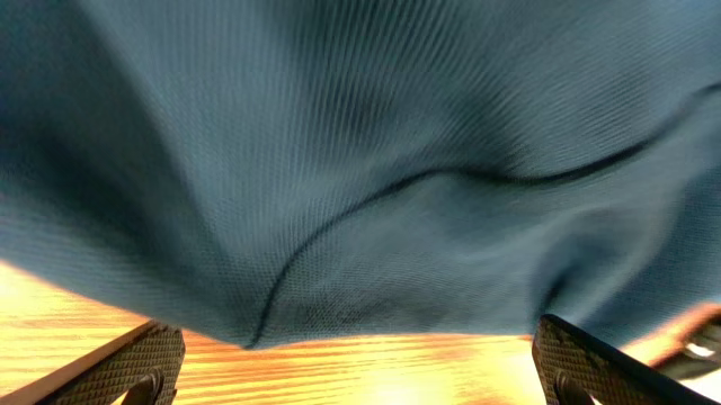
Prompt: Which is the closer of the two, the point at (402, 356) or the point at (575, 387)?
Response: The point at (575, 387)

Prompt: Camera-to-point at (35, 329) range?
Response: Approx. 3.7 in

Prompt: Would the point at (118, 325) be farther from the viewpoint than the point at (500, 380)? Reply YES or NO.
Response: NO

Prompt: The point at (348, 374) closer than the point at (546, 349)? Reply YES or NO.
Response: NO

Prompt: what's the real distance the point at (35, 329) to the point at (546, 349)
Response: Approx. 5.2 in

